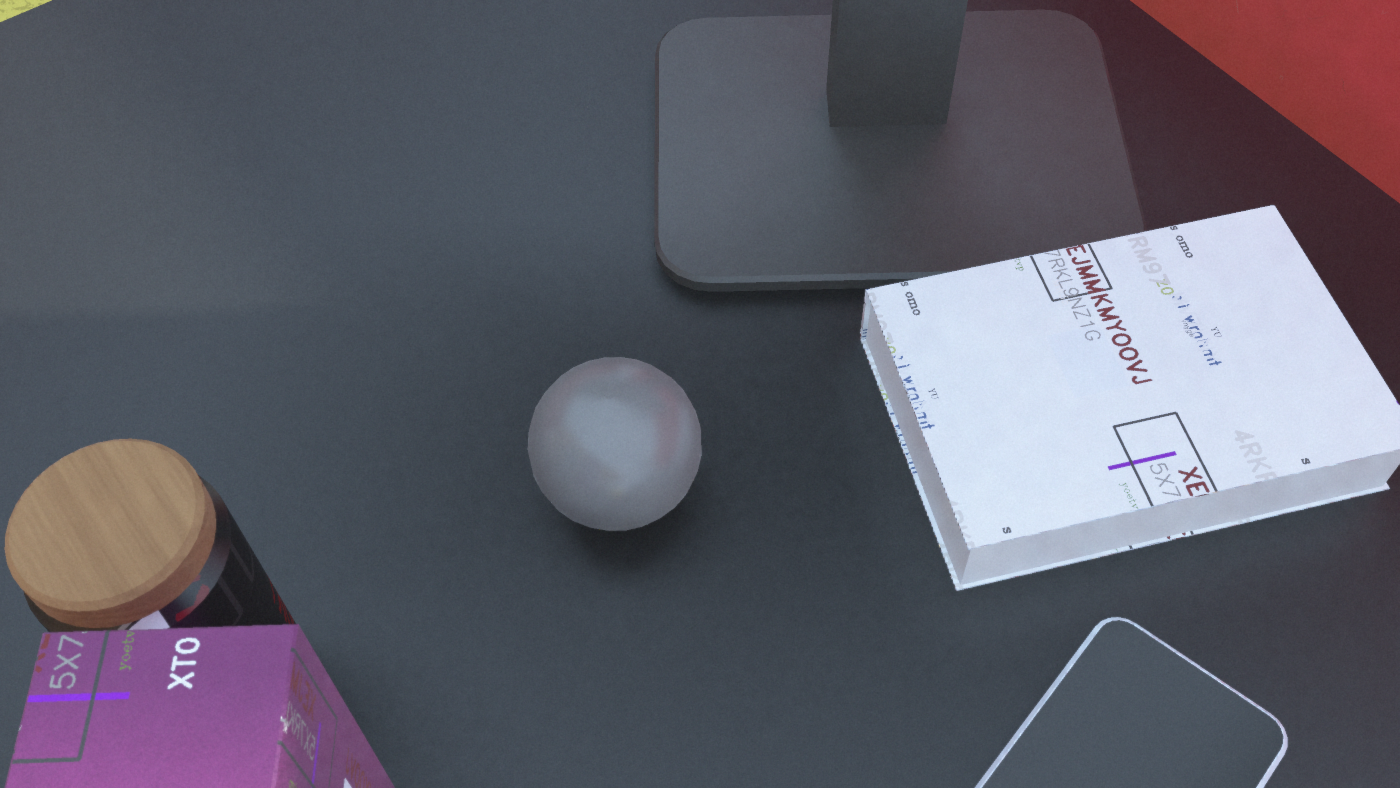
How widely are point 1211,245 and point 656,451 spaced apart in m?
0.26

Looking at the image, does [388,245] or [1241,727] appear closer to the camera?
[1241,727]

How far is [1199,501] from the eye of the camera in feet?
1.77

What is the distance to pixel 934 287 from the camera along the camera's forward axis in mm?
589

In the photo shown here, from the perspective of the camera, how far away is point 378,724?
52.4 cm

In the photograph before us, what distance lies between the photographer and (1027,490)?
0.54m

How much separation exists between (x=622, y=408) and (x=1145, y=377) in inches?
8.17

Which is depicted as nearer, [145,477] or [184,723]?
[184,723]

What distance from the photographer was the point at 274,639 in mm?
358

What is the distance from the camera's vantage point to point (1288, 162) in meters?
0.67

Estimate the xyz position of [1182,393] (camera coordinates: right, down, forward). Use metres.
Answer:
(0.188, 0.000, 0.557)

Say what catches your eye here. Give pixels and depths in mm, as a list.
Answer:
- monitor (882, 145): 667 mm
- book (1126, 394): 558 mm

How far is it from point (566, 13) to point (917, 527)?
339mm

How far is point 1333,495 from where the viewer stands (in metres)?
0.57

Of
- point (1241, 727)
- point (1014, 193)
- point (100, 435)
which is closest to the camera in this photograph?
point (1241, 727)

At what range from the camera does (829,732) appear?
519 mm

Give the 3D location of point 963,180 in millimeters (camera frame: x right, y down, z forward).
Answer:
(120, -98, 654)

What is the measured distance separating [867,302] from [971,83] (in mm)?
158
